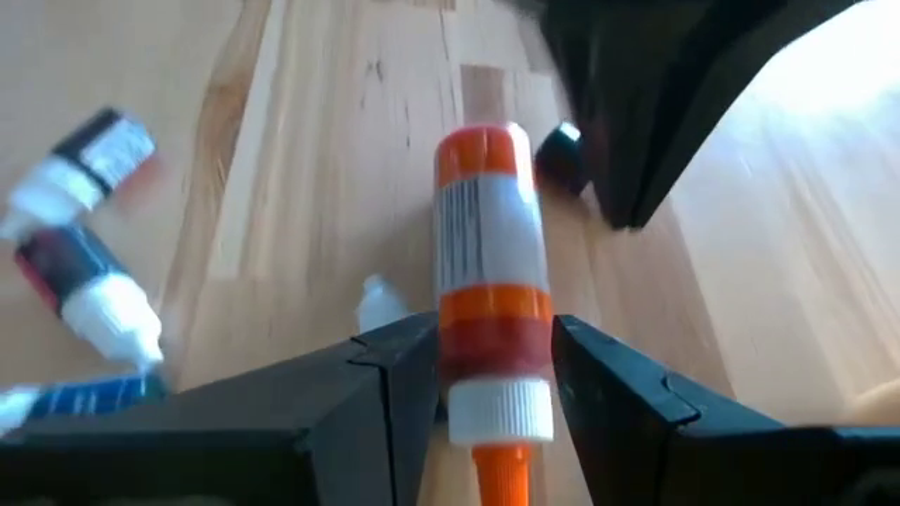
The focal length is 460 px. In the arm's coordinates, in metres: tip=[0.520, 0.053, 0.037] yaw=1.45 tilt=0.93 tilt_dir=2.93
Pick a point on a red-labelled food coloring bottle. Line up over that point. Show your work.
Red-labelled food coloring bottle: at (79, 279)
Where the gripper would land: (500, 333)
Gap right in the image ≈ -0.110 m
Gap up in the image ≈ 0.015 m
Image right, in the arm's axes = (cos(yaw), sin(yaw)) = (cos(1.45), sin(1.45)) = (0.121, 0.993)
Image up, in the arm's axes = (-sin(yaw), cos(yaw)) = (-0.993, 0.121)
Move = gap right * image right + gap up * image up = -0.110 * (0.121, 0.993) + 0.015 * (-0.993, 0.121) = (-0.028, -0.107) m
Goal = tip + move = (0.520, 0.053) + (-0.028, -0.107) = (0.492, -0.054) m
Distance to move = sqrt((-0.028)^2 + (-0.107)^2) = 0.111 m
Lined up to begin with (within 0.02 m)? 0.111 >= 0.02, so no
